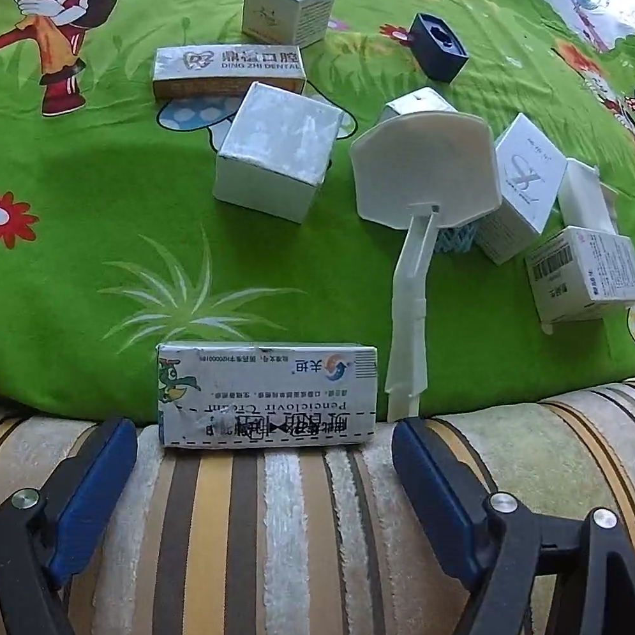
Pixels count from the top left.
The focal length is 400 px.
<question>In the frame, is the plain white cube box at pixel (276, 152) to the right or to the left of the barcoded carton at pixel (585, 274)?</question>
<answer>left</answer>
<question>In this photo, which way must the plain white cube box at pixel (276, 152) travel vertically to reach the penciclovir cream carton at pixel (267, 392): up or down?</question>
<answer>down</answer>
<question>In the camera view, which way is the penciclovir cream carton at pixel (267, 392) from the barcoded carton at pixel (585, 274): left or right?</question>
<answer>left</answer>
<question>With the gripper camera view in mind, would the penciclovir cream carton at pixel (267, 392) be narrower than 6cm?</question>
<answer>Yes</answer>
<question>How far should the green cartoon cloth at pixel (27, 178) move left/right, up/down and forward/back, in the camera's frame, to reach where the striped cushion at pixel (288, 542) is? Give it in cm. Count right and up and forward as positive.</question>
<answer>+12.1, -12.8, -6.3</answer>
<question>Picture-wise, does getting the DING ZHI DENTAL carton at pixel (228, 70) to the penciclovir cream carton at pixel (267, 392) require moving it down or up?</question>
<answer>down</answer>
